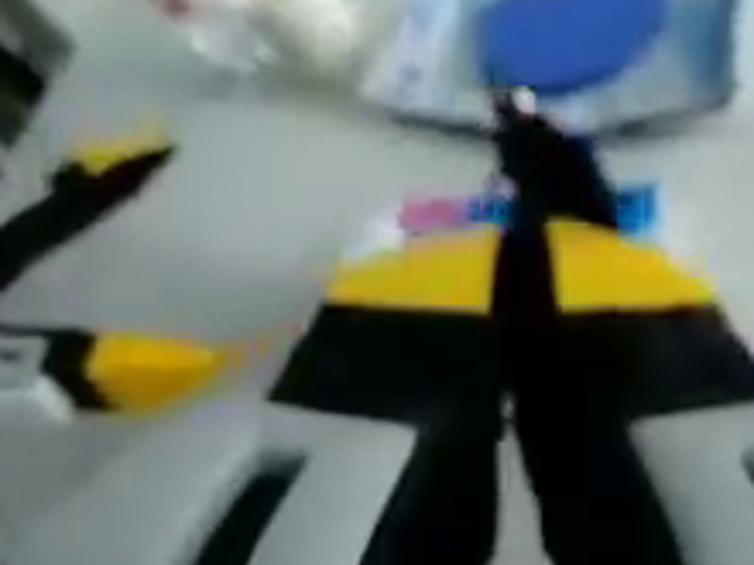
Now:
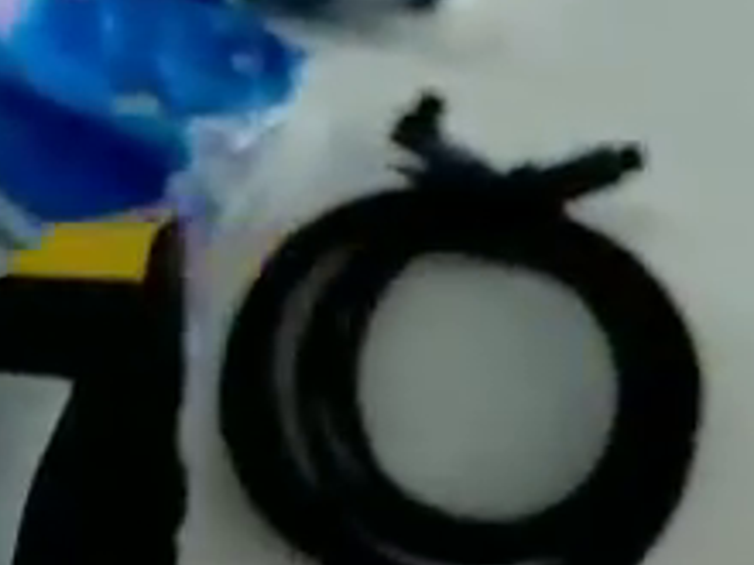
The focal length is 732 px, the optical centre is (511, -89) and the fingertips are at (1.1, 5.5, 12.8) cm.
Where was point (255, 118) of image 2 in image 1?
[646, 222]
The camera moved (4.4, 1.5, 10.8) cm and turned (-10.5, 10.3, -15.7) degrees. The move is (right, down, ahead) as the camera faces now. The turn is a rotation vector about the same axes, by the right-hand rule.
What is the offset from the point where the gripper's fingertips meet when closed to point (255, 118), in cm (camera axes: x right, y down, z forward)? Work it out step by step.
In image 1: (646, 222)
Lens distortion: too large to triangulate
Estimated depth ~ 18.5 cm
Right of the camera ~ -7.0 cm
Down from the camera ~ 5.6 cm
From the fingertips = (right, down, depth) - fingertips = (-7.0, 5.6, 18.5) - (1.1, 5.5, 12.8) = (-8.1, 0.1, 5.7) cm
If I closed now, would that point be between the fingertips? no
